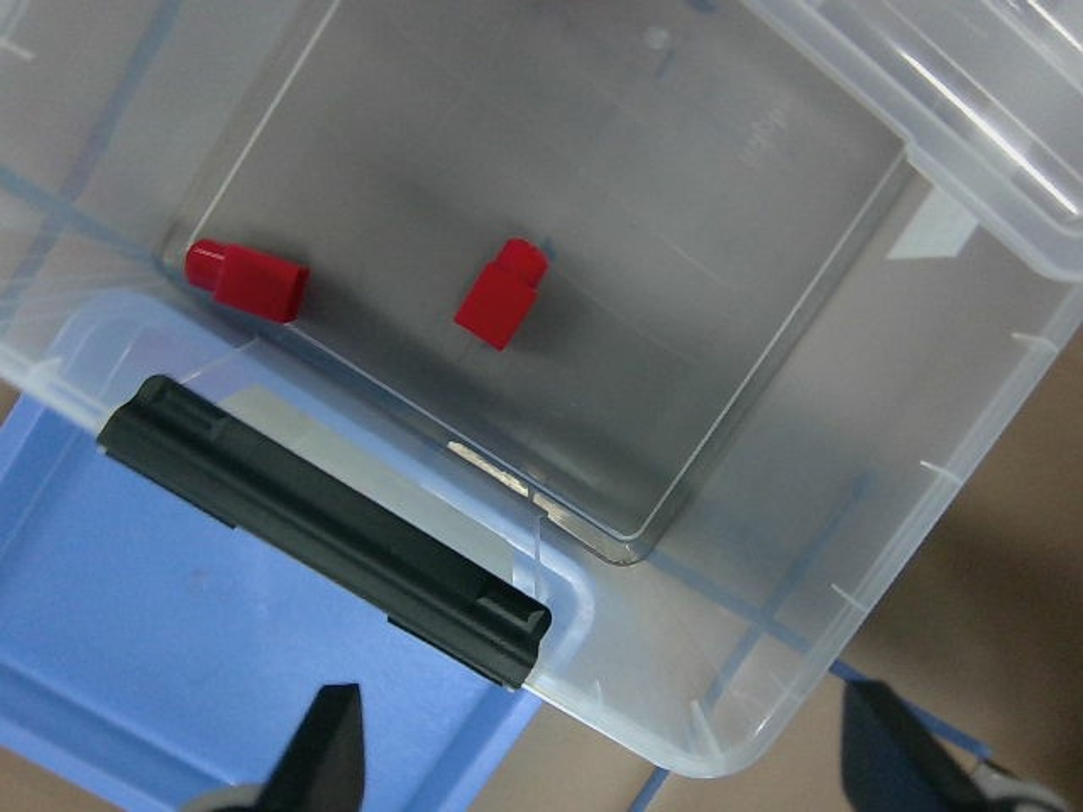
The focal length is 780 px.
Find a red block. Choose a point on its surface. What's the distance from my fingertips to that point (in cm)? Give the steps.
Where the fingertips would meet: at (606, 690), depth ≈ 16.0 cm
Red block: at (258, 283), depth ≈ 40.5 cm
Forward = object depth − fingertip depth = 40.5 − 16.0 = 24.5 cm
Right of the fingertips ≈ -16.2 cm
Down from the fingertips ≈ -12.2 cm
Distance = √(forward² + right² + down²) = √(24.5² + (-16.2)² + (-12.2)²) = 31.8 cm
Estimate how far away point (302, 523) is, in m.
0.286
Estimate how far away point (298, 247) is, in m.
0.436
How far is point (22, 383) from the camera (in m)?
0.276
